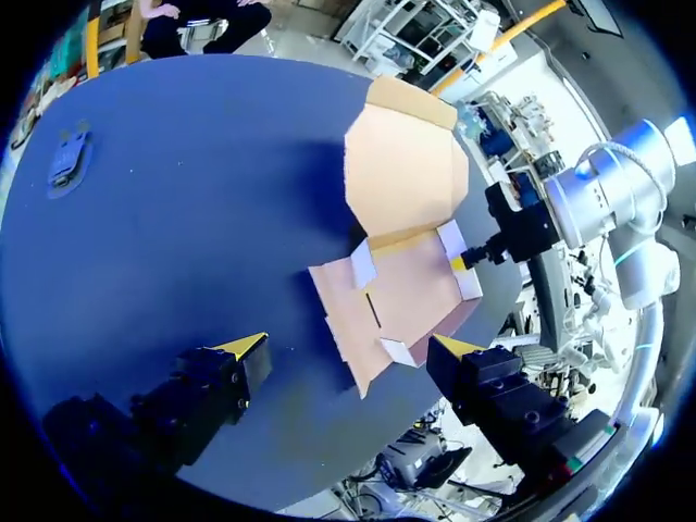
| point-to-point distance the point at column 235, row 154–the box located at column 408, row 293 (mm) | 279 |
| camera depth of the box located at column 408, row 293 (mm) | 297 |
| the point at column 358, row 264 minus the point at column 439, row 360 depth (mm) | 147 |
